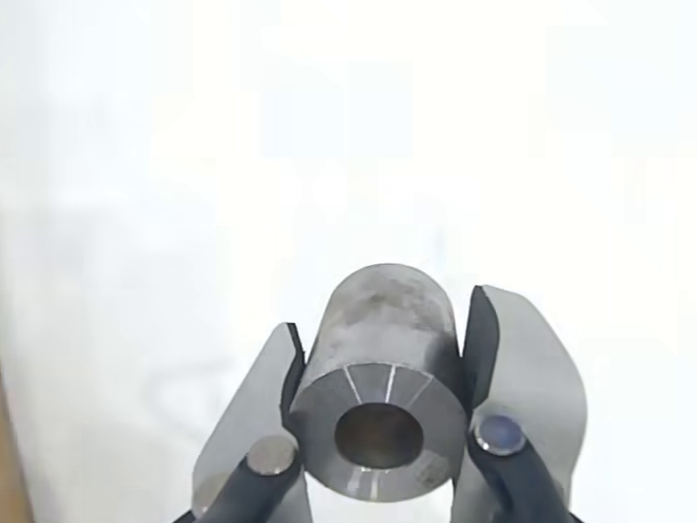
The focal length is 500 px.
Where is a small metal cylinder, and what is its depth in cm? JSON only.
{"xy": [378, 421], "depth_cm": 9.7}
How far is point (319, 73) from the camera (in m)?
0.232
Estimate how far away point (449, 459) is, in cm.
9.7
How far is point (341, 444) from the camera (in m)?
0.098
